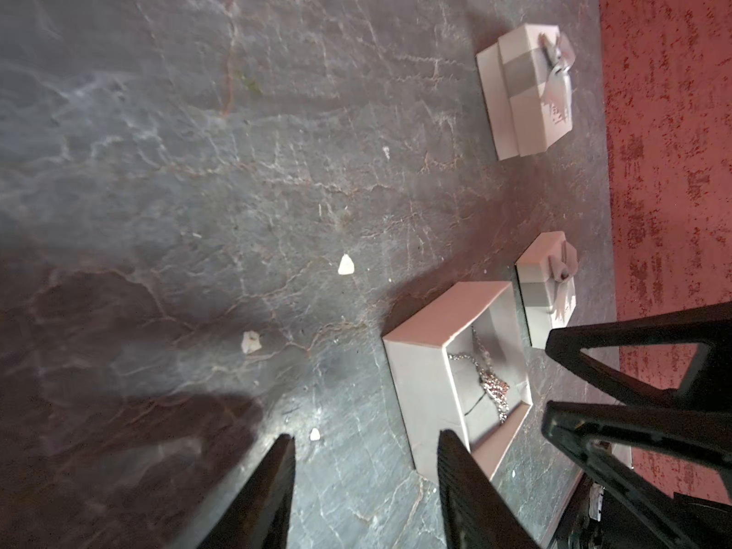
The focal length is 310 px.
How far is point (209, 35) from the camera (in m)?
0.098
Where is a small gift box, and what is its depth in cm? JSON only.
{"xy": [524, 65], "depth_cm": 20.3}
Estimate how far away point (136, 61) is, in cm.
8.5
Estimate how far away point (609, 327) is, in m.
0.153
